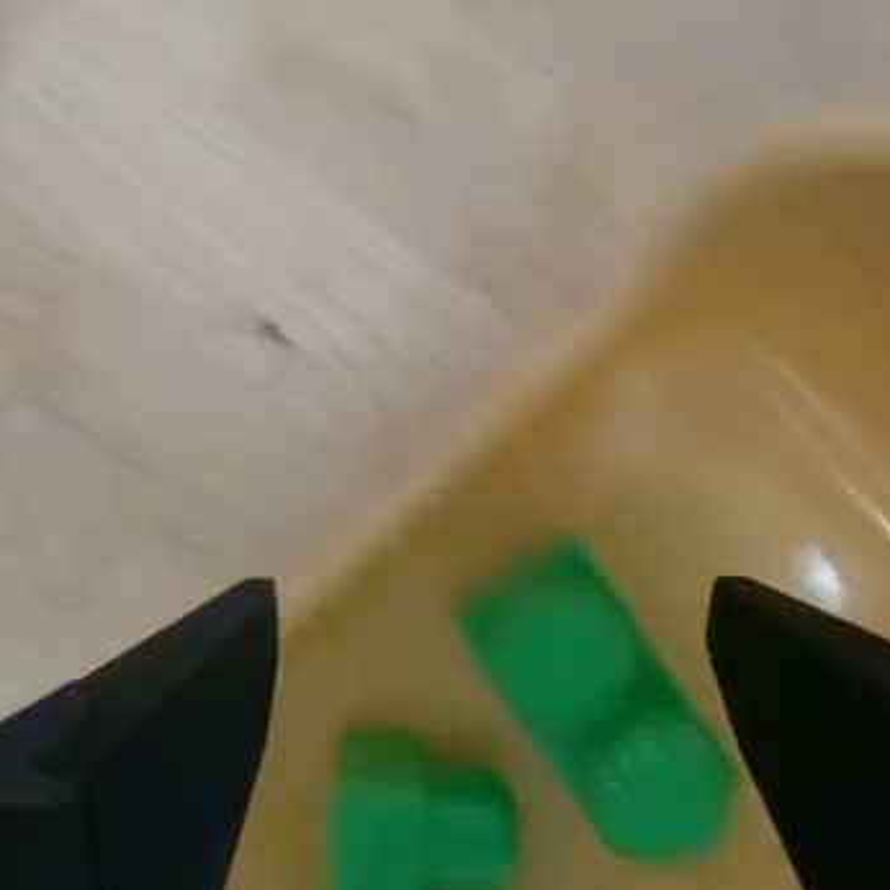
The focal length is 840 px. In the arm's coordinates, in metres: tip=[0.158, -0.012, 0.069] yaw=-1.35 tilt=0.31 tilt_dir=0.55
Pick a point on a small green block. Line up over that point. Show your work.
Small green block: at (582, 682)
Going straight down, the gripper lands at: (496, 532)
Offset right in the image ≈ 0.015 m
Offset up in the image ≈ -0.023 m
Image right, in the arm's axes = (cos(yaw), sin(yaw)) = (cos(-1.35), sin(-1.35)) = (0.219, -0.976)
Image up, in the arm's axes = (-sin(yaw), cos(yaw)) = (0.976, 0.219)
Move = offset right × image right + offset up × image up = 0.015 × (0.219, -0.976) + (-0.023) × (0.976, 0.219) = (-0.019, -0.020) m
New position = tip + move = (0.158, -0.012) + (-0.019, -0.020) = (0.139, -0.032) m
Distance to move = √((-0.019)² + (-0.020)²) = 0.028 m
Already lined up (within 0.02 m)? 0.028 ≥ 0.02, so no
